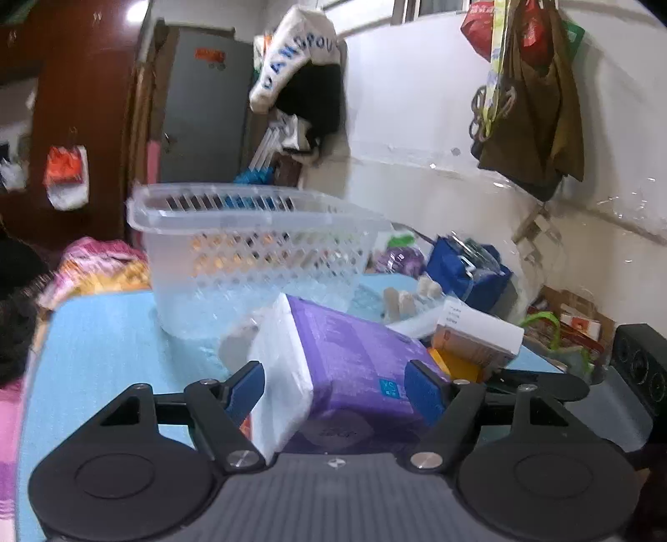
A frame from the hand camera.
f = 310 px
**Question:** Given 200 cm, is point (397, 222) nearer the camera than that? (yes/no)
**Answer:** yes

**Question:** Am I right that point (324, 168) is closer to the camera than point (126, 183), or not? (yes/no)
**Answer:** yes

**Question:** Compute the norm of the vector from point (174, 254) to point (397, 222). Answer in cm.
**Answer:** 102 cm

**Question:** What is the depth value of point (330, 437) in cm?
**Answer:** 13 cm

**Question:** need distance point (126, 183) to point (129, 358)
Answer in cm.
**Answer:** 232 cm

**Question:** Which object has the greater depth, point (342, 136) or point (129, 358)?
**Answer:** point (342, 136)

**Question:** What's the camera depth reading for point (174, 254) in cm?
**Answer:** 22 cm

